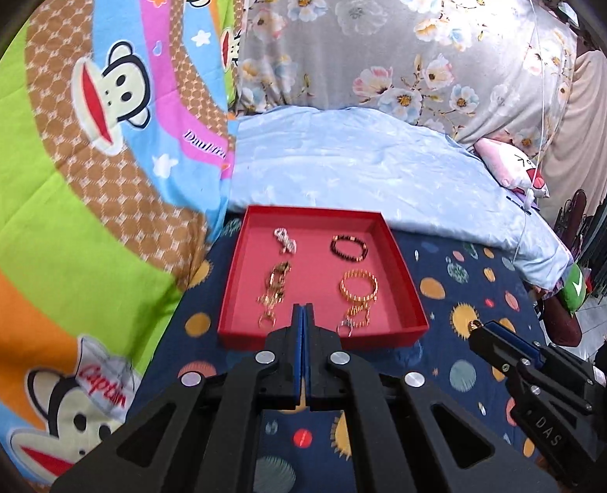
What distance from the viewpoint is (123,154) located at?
0.276 meters

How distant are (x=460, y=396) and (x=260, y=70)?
49.81 inches

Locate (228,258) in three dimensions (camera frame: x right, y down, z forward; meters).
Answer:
(-0.121, 0.019, 0.373)

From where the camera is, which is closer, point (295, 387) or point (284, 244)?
point (295, 387)

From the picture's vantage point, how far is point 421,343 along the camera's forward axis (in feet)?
0.915

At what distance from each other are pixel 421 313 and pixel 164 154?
50.7cm

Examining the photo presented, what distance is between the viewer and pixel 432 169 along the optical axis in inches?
27.75

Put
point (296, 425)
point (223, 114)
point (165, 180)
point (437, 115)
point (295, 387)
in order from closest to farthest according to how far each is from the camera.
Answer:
point (295, 387) → point (296, 425) → point (165, 180) → point (223, 114) → point (437, 115)

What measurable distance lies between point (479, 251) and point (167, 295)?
0.621 m

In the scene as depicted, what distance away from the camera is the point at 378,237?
41.6cm

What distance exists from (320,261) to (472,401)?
1.058 ft

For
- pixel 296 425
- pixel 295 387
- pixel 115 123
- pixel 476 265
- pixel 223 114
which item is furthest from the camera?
pixel 223 114

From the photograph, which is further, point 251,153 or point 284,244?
point 251,153

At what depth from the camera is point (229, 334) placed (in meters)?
0.229

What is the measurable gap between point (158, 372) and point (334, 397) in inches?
10.23

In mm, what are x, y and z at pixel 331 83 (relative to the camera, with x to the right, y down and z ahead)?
(131, -753, 917)

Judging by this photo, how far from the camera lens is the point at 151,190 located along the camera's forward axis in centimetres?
32.7

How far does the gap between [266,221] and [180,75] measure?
0.470 meters

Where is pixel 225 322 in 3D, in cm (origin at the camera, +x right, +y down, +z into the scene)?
(-8.9, 8.7, 25.6)

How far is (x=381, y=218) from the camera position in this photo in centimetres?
41.0

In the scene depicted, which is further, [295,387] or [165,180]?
[165,180]

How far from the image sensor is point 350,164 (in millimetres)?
606

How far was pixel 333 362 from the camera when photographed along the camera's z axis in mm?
75
